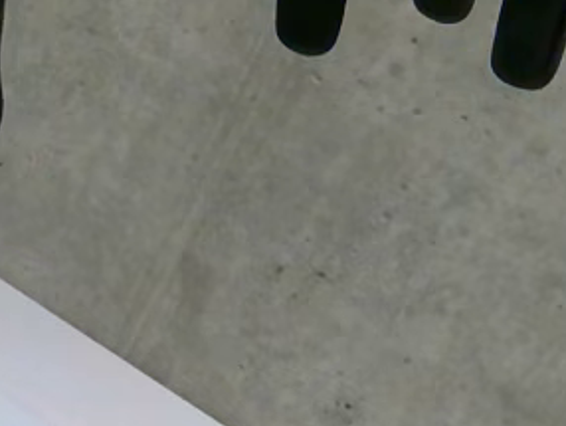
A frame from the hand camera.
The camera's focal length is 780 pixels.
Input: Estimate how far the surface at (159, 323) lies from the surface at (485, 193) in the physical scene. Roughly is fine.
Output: About 32 cm.
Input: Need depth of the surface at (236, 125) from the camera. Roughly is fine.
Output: About 71 cm.
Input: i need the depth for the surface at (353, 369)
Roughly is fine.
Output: About 68 cm.
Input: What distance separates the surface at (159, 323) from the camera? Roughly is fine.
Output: About 74 cm.
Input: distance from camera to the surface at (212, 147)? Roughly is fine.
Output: About 72 cm.
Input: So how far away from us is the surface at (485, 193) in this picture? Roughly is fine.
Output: About 64 cm.
